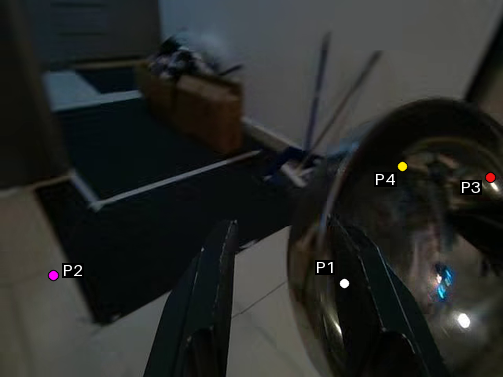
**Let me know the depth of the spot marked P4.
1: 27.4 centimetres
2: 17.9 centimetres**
2

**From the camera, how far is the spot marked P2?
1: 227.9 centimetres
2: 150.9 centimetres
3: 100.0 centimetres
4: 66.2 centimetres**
3

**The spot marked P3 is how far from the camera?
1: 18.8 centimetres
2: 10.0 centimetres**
1

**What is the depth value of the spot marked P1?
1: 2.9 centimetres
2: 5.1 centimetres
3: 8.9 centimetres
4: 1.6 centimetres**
3

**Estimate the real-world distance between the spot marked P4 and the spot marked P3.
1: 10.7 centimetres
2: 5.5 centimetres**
2

